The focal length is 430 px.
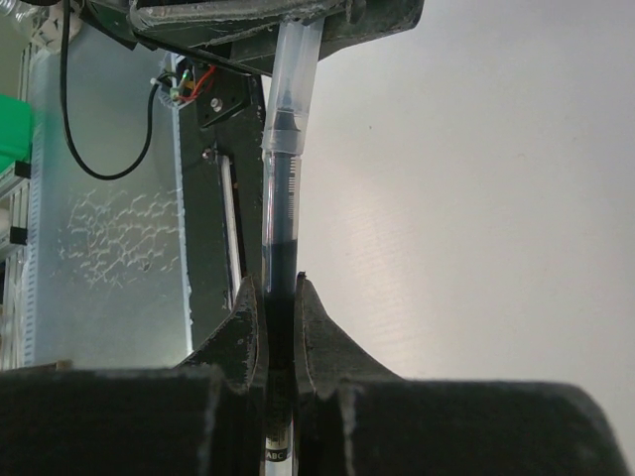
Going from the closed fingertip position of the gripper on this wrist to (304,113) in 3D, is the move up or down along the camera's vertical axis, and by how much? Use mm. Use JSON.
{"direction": "up", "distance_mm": 49}

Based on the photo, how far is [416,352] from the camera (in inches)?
12.02

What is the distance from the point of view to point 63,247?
0.596 metres

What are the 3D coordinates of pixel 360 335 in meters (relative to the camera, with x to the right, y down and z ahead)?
(0.032, 0.075, 0.330)

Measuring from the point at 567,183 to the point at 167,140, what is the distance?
0.414m

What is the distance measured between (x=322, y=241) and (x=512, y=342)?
15.9cm

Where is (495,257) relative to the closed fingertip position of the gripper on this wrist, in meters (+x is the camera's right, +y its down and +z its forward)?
(0.129, -0.004, 0.141)

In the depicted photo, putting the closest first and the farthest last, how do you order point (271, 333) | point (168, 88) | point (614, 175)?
1. point (271, 333)
2. point (614, 175)
3. point (168, 88)

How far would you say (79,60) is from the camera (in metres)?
0.675

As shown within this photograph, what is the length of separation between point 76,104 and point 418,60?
560mm

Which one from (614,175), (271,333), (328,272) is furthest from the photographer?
(328,272)

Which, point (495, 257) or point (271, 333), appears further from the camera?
point (495, 257)

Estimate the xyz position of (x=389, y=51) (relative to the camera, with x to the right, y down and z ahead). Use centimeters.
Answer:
(6.0, -15.7, 36.2)

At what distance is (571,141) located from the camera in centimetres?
27.9

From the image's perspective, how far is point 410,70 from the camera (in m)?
0.349

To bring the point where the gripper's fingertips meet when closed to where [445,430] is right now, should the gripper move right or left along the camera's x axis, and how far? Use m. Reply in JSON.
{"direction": "right", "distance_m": 0.022}

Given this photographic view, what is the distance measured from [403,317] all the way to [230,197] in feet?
0.696

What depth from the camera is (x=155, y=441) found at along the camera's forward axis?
0.100 ft

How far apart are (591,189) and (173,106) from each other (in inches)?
17.18

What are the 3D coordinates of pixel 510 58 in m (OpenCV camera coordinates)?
(0.135, -0.126, 0.308)

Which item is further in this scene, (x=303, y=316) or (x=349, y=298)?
(x=349, y=298)

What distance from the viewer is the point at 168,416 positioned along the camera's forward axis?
32 mm

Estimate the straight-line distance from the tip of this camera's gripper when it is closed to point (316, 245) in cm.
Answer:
21.8

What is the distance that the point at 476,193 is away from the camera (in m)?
0.304

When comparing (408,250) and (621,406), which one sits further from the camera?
(408,250)

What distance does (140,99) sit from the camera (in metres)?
0.553

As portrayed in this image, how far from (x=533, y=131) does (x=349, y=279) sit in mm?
165
